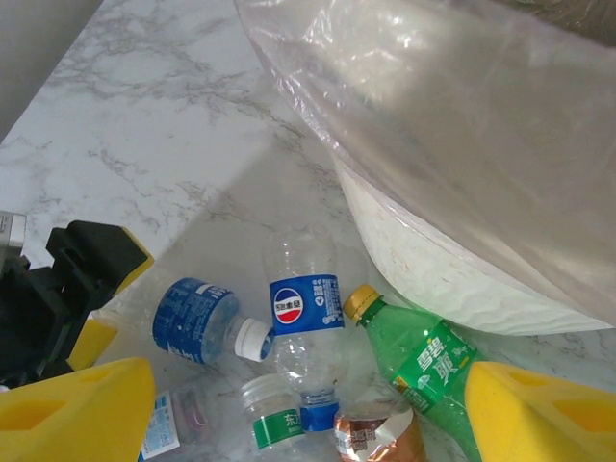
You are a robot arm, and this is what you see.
If I drag the adjoining blue label @ (x=304, y=300) straight away from the green bottle @ (x=424, y=358), which way does it move in the image, left or right? left
If the photo were rotated 180 degrees, would the adjoining blue label @ (x=304, y=300) be to the right or left of the green bottle @ (x=424, y=358)? right
